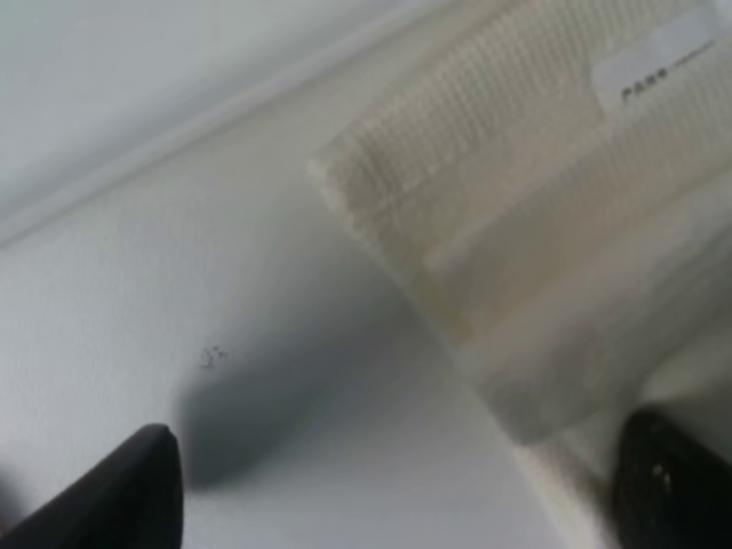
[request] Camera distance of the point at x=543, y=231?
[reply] 104 mm.
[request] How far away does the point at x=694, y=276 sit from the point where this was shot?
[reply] 102 mm.
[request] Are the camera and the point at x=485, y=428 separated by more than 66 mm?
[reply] Yes.
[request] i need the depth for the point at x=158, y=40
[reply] 107 mm.
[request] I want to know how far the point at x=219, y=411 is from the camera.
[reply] 118 mm.
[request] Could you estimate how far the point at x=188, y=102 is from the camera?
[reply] 108 mm.
